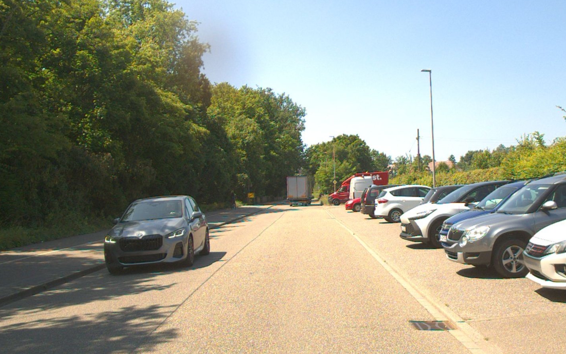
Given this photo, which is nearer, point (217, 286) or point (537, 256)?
point (537, 256)

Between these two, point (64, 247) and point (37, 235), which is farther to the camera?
point (37, 235)

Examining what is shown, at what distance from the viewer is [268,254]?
16.1 meters

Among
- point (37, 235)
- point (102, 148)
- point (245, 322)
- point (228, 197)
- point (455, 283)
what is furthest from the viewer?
point (228, 197)

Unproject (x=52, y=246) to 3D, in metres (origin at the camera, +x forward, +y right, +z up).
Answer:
(21.00, -7.33, -2.11)

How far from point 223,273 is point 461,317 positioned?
18.9 feet

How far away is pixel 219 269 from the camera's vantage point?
13.1m

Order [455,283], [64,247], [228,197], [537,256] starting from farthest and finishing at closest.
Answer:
[228,197] → [64,247] → [455,283] → [537,256]

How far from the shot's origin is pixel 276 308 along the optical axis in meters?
8.59

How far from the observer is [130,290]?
10906 millimetres

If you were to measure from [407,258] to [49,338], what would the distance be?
899 cm

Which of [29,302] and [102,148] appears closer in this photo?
[29,302]

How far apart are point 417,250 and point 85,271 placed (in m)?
7.93

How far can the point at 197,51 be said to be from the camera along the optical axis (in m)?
63.5

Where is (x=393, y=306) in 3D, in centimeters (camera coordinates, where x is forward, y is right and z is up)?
(865, 150, -168)

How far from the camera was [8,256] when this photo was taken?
17565mm

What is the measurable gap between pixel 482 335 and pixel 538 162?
18.2m

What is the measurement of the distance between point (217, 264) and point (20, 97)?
17429mm

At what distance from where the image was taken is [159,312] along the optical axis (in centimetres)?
860

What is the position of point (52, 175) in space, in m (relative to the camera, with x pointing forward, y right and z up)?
(27.94, -9.74, 0.06)

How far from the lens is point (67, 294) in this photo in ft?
37.0

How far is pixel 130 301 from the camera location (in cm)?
985

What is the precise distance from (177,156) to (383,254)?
2978cm
